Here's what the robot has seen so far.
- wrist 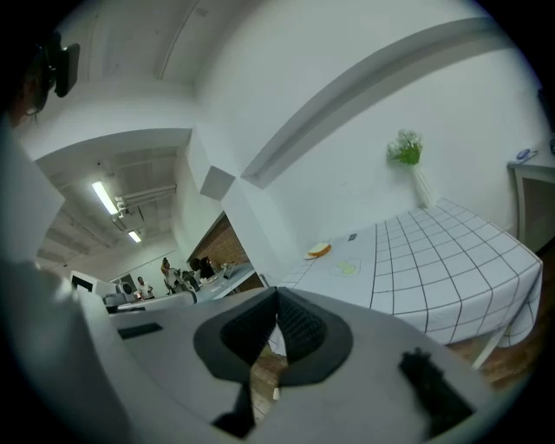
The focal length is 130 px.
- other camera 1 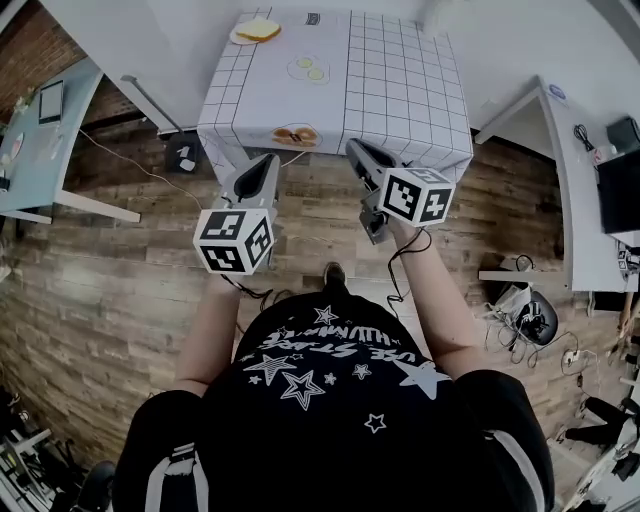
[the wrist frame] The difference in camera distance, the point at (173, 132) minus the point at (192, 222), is -1427mm.
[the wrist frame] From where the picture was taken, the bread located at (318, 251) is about 671mm away.
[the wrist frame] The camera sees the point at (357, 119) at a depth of 532mm.
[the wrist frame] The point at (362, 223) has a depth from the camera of 703mm.
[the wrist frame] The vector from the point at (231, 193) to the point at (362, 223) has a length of 998mm.
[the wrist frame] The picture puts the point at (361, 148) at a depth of 581mm.
